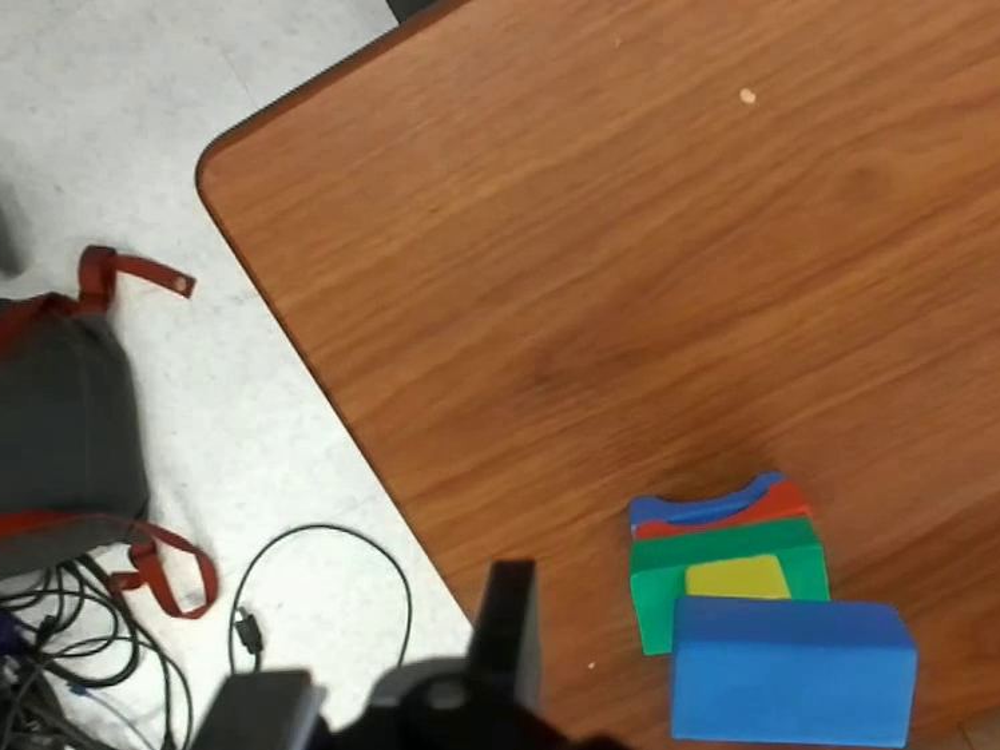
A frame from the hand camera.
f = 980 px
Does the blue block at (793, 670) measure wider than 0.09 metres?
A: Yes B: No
B: No
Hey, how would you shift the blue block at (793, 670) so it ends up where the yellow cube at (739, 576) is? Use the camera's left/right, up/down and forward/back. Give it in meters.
Left 0.008 metres, then up 0.018 metres, then forward 0.055 metres
